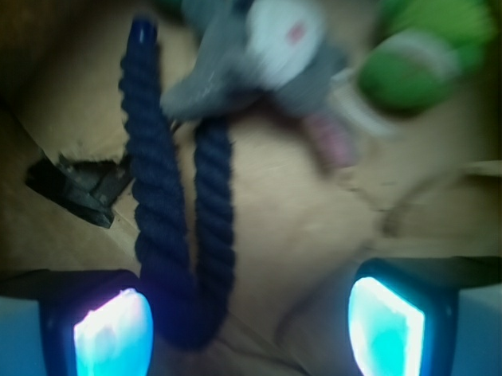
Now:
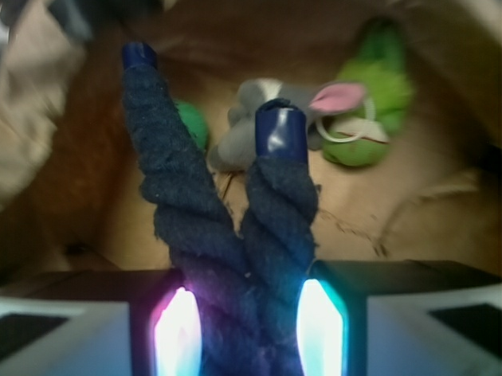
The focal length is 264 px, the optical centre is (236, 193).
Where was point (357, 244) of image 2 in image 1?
[360, 211]
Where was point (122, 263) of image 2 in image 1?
[41, 137]
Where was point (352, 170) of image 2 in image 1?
[386, 115]
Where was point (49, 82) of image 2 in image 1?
out of view
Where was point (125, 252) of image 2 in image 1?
[50, 126]
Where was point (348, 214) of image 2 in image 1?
[362, 170]
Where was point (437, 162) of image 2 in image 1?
[485, 145]
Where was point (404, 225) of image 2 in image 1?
[425, 207]
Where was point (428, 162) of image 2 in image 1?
[475, 141]
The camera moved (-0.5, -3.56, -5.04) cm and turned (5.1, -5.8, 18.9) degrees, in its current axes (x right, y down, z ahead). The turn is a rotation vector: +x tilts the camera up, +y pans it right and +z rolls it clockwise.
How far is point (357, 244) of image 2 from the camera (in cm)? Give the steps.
Same point in image 1: (360, 211)
Lens distortion: small
With the camera's turn undone = (360, 211) rotated by (-5.1, 5.8, -18.9) degrees = (397, 188)
Parallax in y = 188 - 244 = -56 px
Pixels from centre = 188 - 193 = -5 px
Depth = (focal length · move down - pixels from centre · move ahead) / parallax = (264 · (-3.56) - (-5) · (-5.04)) / (-56) = (-939.84 - 25.2) / (-56) = -965.04 / (-56) = 17.2 cm
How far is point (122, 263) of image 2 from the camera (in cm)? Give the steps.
Same point in image 1: (41, 137)
Lens distortion: too large to triangulate
Depth ≈ 19.0 cm
